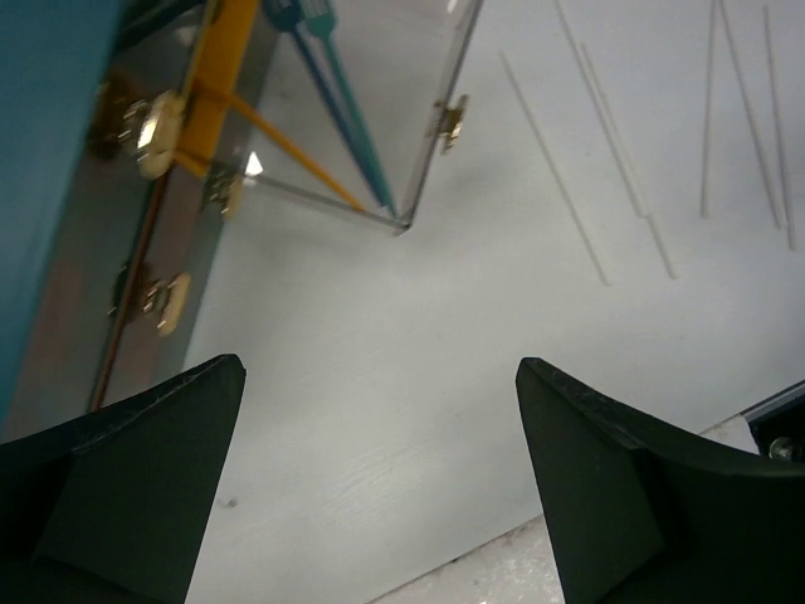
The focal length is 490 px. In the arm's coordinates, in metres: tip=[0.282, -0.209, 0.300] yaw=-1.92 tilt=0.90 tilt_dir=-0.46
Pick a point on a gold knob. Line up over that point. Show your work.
Gold knob: pixel (450, 126)
Going straight down, the gripper lands at: (348, 331)
Gap right in the image ≈ 0.061 m
Gap up in the image ≈ 0.137 m
Image right, in the arm's axes = (cos(yaw), sin(yaw)) = (cos(-1.92), sin(-1.92)) = (-0.342, -0.940)
Image up, in the arm's axes = (-sin(yaw), cos(yaw)) = (0.940, -0.342)
Move = gap right · image right + gap up · image up = 0.061 · (-0.342, -0.940) + 0.137 · (0.940, -0.342) = (0.108, -0.104) m
Goal = tip + move = (0.282, -0.209) + (0.108, -0.104) = (0.390, -0.313) m
Length of the move = √(0.108² + (-0.104)²) = 0.150 m
Lined up to begin with (within 0.02 m)? 0.150 ≥ 0.02, so no
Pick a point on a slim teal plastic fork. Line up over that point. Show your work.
Slim teal plastic fork: pixel (320, 30)
Going straight down, the gripper lands at: (348, 331)
Gap right in the image ≈ -0.025 m
Gap up in the image ≈ 0.202 m
Image right, in the arm's axes = (cos(yaw), sin(yaw)) = (cos(-1.92), sin(-1.92)) = (-0.342, -0.940)
Image up, in the arm's axes = (-sin(yaw), cos(yaw)) = (0.940, -0.342)
Move = gap right · image right + gap up · image up = -0.025 · (-0.342, -0.940) + 0.202 · (0.940, -0.342) = (0.198, -0.046) m
Goal = tip + move = (0.282, -0.209) + (0.198, -0.046) = (0.480, -0.255) m
Length of the move = √(0.198² + (-0.046)²) = 0.203 m
Lined up to begin with (within 0.02 m)? 0.203 ≥ 0.02, so no
